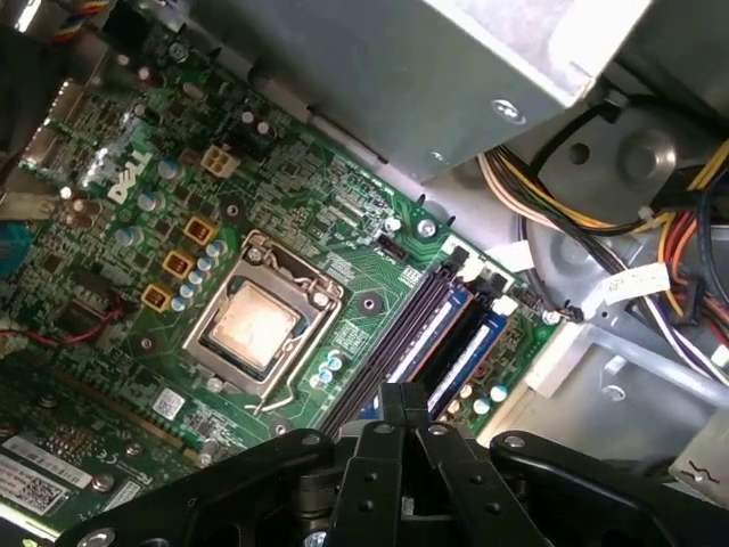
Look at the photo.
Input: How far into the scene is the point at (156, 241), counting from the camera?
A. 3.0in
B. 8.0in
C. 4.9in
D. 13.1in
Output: B
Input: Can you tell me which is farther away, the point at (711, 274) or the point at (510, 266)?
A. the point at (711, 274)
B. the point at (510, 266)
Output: B
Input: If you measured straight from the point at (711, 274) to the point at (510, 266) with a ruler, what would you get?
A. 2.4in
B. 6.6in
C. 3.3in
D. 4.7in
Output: C
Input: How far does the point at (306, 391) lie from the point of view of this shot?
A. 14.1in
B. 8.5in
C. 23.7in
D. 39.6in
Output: B
